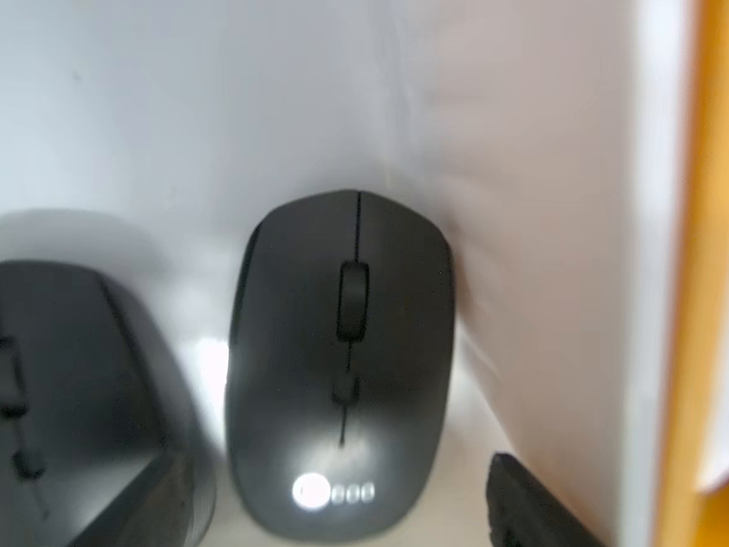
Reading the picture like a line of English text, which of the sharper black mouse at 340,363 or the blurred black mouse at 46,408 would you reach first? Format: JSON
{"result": "the blurred black mouse"}
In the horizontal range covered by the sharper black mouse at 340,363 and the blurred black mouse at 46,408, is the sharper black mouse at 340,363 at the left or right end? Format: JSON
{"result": "right"}
